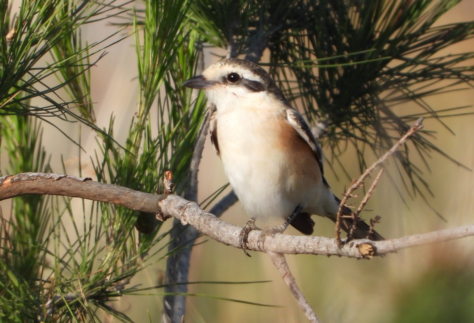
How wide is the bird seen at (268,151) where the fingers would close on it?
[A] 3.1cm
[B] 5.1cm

[B] 5.1cm

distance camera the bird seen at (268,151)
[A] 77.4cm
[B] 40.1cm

[B] 40.1cm

